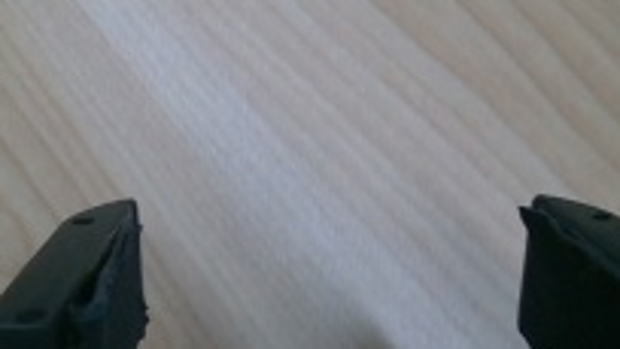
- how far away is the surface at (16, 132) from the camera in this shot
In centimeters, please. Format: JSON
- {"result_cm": 12.6}
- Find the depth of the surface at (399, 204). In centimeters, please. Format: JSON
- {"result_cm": 13.9}
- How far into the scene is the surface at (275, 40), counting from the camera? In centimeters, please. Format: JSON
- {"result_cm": 14.9}
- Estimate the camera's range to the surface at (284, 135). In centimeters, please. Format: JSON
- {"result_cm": 14.0}
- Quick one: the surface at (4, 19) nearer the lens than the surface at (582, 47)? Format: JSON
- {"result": true}
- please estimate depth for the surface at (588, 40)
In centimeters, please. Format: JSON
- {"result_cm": 17.2}
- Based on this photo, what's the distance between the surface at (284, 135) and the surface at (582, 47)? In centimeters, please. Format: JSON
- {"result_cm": 8.4}
